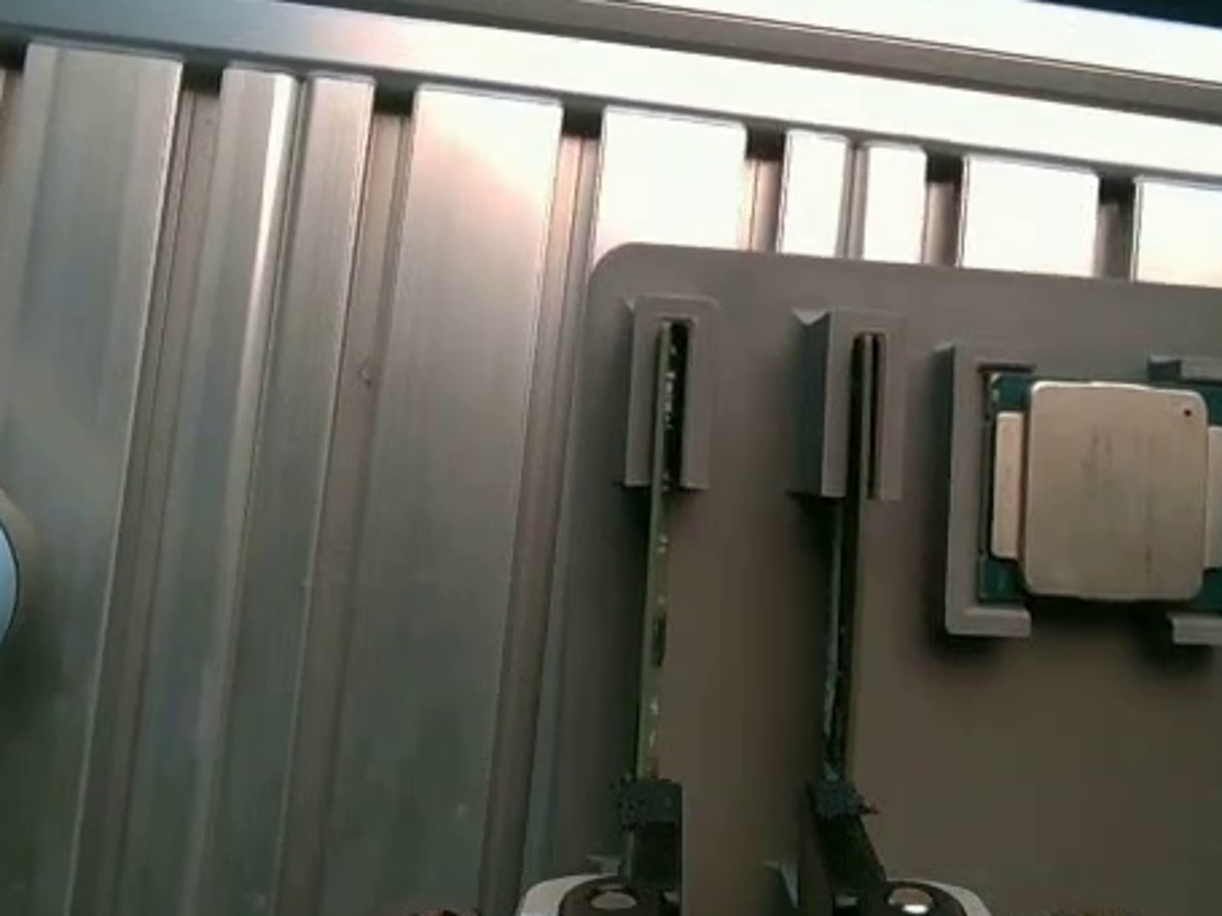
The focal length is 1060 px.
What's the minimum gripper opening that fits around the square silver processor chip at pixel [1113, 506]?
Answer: roughly 3.7 centimeters
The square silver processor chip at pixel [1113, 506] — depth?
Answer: roughly 20.9 centimeters
